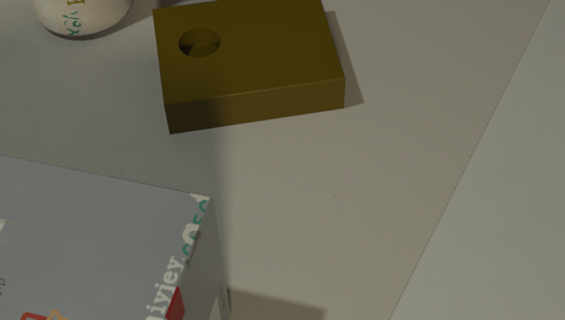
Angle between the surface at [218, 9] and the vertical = 90 degrees
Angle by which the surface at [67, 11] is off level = 90 degrees
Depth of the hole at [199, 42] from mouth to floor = 1.0cm
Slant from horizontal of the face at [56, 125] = 0 degrees
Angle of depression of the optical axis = 52 degrees
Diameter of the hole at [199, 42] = 2.1cm
